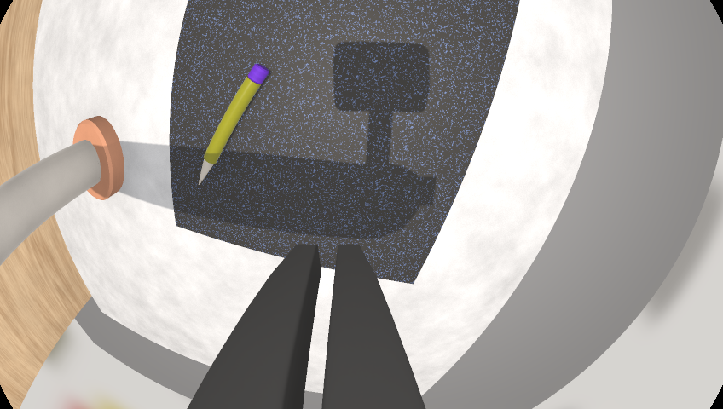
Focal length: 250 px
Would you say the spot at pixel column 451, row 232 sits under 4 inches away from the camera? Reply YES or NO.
NO

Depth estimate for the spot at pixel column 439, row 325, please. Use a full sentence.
Seen from the camera, the spot at pixel column 439, row 325 lies at a depth of 10.3 inches.

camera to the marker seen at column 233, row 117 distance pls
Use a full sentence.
From the look of it, the marker seen at column 233, row 117 is 5.8 inches from the camera.

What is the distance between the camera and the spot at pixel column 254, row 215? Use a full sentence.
Relative to the camera, the spot at pixel column 254, row 215 sits at a depth of 7.7 inches.

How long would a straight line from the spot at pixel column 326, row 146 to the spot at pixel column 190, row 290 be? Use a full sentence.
The direct distance between the spot at pixel column 326, row 146 and the spot at pixel column 190, row 290 works out to 9.6 inches.

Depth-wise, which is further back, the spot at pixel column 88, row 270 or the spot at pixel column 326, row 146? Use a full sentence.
Of the spot at pixel column 88, row 270 and the spot at pixel column 326, row 146, the more distant from the viewpoint is the spot at pixel column 88, row 270.

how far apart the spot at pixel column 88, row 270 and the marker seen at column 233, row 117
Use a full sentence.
Measured point to point, the spot at pixel column 88, row 270 and the marker seen at column 233, row 117 are 18.5 inches apart.

